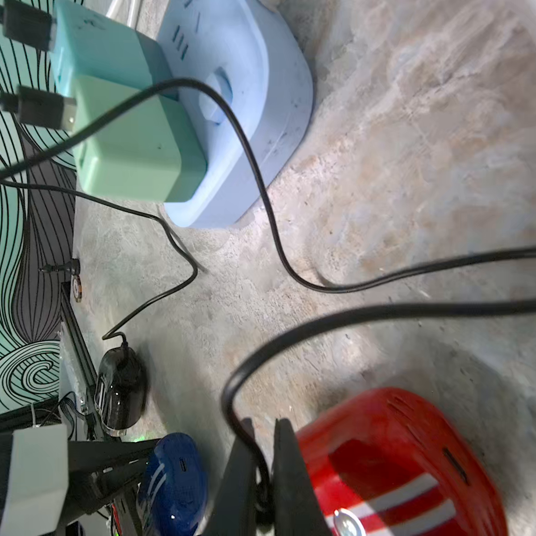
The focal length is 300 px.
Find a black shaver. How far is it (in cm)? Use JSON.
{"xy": [121, 395], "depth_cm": 27.0}
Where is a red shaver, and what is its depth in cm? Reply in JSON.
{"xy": [395, 464], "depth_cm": 8.2}
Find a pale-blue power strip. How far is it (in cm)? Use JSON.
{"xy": [265, 116], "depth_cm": 11.1}
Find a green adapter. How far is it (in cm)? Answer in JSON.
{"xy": [140, 139], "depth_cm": 11.5}
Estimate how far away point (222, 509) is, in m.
0.06
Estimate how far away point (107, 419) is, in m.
0.27
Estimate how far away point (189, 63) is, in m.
0.14
